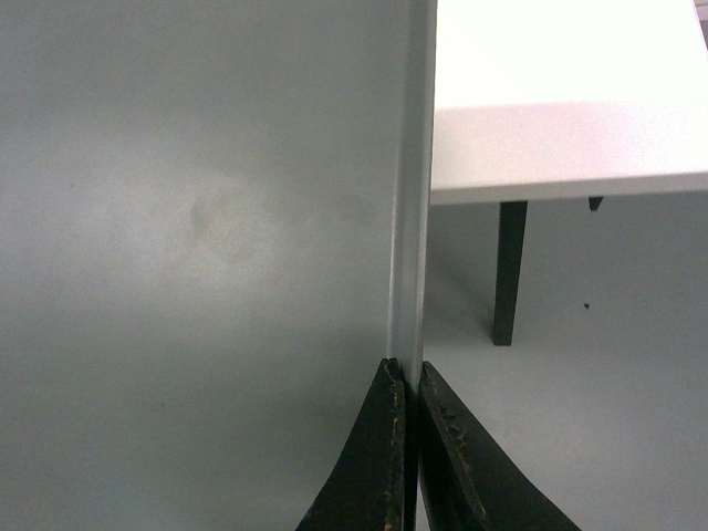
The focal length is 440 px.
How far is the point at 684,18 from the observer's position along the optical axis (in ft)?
0.87

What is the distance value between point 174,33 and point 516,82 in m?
0.22

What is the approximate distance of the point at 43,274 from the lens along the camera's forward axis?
0.418 feet

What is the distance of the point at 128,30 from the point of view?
5.30 inches

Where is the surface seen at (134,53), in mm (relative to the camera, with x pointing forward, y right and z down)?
(133, -69, -67)

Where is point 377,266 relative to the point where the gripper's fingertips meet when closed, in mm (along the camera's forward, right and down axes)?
(12, -5, -25)

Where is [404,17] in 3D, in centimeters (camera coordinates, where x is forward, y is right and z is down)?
(12.0, 1.1, -7.0)

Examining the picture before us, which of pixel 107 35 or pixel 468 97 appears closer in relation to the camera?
pixel 107 35

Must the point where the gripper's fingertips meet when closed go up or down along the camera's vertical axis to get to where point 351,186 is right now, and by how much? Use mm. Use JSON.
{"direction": "up", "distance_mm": 46}

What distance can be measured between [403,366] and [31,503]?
111 mm

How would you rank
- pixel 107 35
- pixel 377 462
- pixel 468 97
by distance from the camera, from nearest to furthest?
pixel 377 462, pixel 107 35, pixel 468 97

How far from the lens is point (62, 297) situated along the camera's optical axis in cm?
12.6

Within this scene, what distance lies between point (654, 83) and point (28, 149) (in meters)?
0.32

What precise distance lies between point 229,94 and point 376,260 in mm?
65

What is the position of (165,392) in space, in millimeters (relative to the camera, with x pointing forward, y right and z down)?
(118, -53, 32)

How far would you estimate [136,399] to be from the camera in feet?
0.39

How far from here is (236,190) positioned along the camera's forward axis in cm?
12.2

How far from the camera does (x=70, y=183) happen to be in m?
0.13

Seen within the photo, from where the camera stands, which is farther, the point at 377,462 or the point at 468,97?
the point at 468,97

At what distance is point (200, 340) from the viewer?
0.12 metres

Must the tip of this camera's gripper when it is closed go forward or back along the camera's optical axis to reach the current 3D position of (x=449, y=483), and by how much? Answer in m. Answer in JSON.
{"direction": "back", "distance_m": 0.031}

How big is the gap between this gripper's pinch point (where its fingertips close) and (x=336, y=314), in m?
0.02

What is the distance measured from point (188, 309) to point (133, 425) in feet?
0.11

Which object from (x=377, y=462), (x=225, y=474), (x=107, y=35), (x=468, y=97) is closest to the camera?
(x=377, y=462)

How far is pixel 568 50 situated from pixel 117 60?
0.27 m

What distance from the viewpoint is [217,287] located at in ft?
0.39

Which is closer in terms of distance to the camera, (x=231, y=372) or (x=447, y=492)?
(x=447, y=492)
